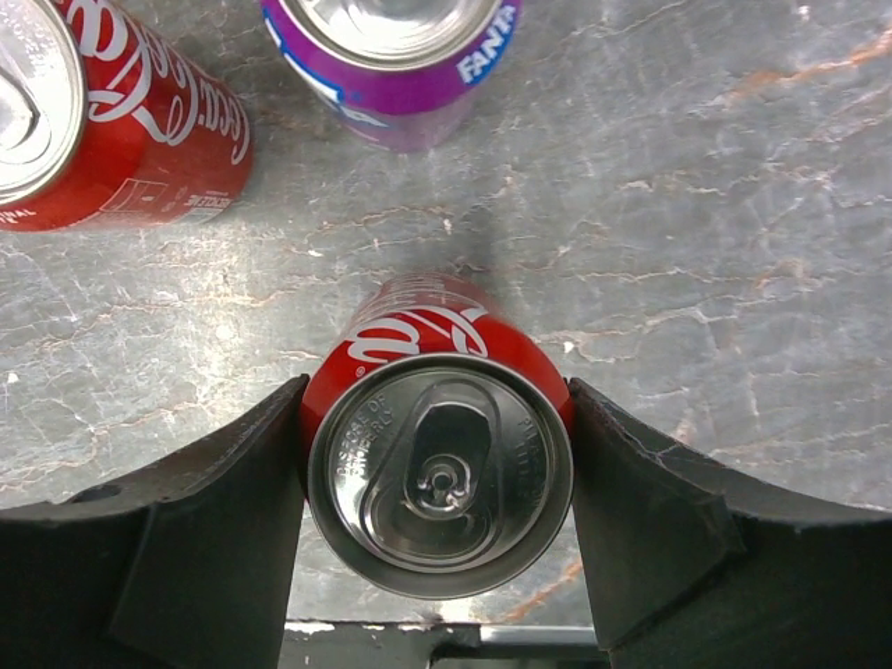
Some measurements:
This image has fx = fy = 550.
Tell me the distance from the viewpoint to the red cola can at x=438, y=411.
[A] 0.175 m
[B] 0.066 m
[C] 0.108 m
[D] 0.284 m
C
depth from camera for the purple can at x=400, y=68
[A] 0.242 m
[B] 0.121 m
B
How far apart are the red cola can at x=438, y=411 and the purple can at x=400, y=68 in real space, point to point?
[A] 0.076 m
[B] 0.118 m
A
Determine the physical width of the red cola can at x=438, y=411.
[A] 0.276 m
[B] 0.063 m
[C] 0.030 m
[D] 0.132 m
B
